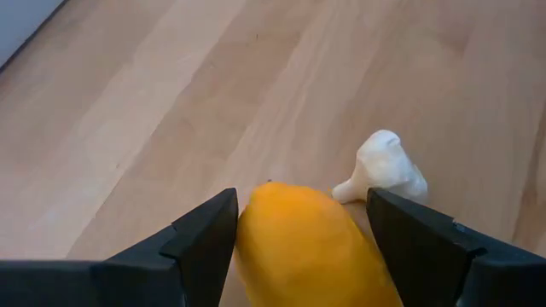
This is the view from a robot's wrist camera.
[INFO] the orange lemon at pixel column 311, row 247 distance from lens (meters): 0.09
[INFO] z offset the garlic bulb at pixel column 385, row 167 from the spot at pixel column 183, row 269 (meters): 0.05
[INFO] the spot at pixel column 58, row 226 z distance from camera (meters): 0.13
[INFO] the spot at pixel column 127, row 162 depth (meters): 0.14
[INFO] straight-line distance the orange lemon at pixel column 311, row 247 to the garlic bulb at pixel column 385, row 167 (meters): 0.05
